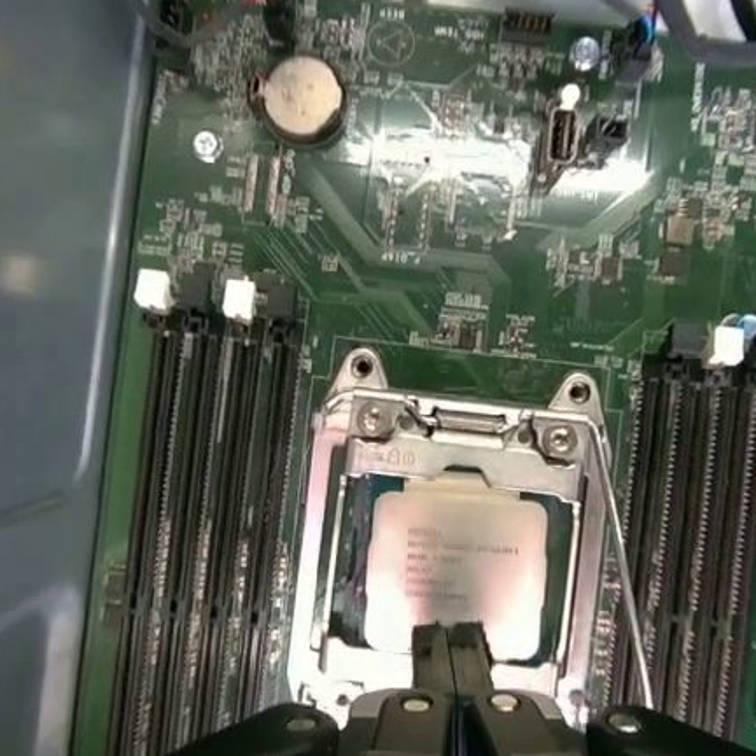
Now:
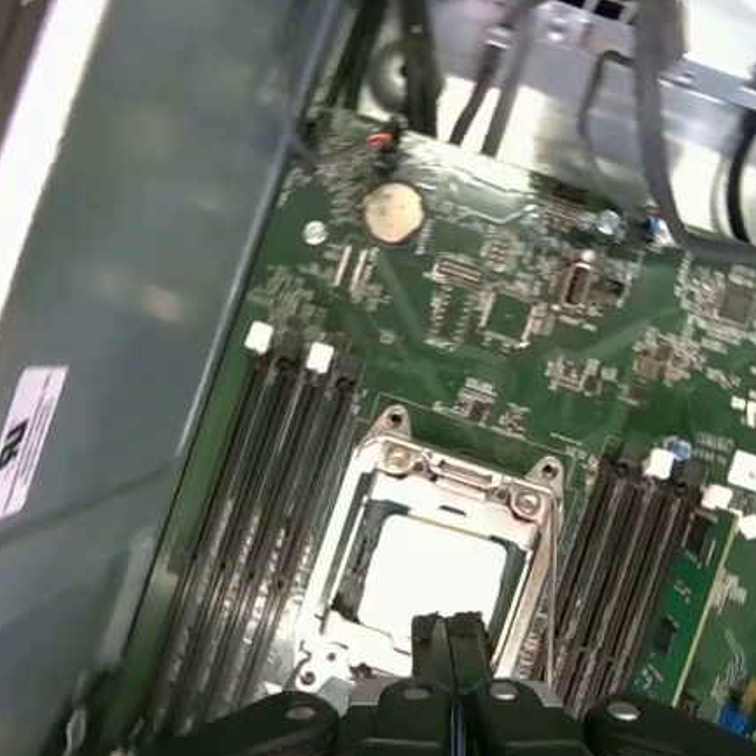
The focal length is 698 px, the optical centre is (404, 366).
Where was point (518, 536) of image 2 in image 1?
[557, 486]
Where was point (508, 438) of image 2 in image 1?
[516, 361]
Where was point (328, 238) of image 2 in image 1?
[226, 151]
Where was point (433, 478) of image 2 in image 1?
[427, 433]
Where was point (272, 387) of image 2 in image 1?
[190, 358]
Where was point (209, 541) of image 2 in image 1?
[149, 579]
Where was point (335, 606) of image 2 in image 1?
[333, 631]
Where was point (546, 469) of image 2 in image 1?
[575, 392]
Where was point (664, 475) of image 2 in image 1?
[735, 359]
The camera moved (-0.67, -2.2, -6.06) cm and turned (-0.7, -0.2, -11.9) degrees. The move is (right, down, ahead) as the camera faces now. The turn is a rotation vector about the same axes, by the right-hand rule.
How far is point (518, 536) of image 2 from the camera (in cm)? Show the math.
Same point in image 1: (557, 486)
Lens distortion: small
Corrected for the turn = (557, 486) rotated by (0.7, 0.2, 11.9) degrees = (532, 507)
Shift in y = 507 - 536 = -29 px
Pixels from centre = 507 - 366 = 141 px
Depth = (focal length * move down - pixels from centre * move ahead) / shift = (698 * (-2.2) - 141 * (-6.06)) / (-29) = (-1535.6 - (-854.46)) / (-29) = -681.14 / (-29) = 23.5 cm
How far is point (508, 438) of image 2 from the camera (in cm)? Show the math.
Same point in image 1: (516, 361)
Lens distortion: small
Corrected for the turn = (516, 361) rotated by (0.7, 0.2, 11.9) degrees = (518, 376)
Shift in y = 376 - 438 = -62 px
Pixels from centre = 376 - 366 = 10 px
Depth = (focal length * move down - pixels from centre * move ahead) / shift = (698 * (-2.2) - 10 * (-6.06)) / (-62) = (-1535.6 - (-60.6)) / (-62) = -1475 / (-62) = 23.8 cm
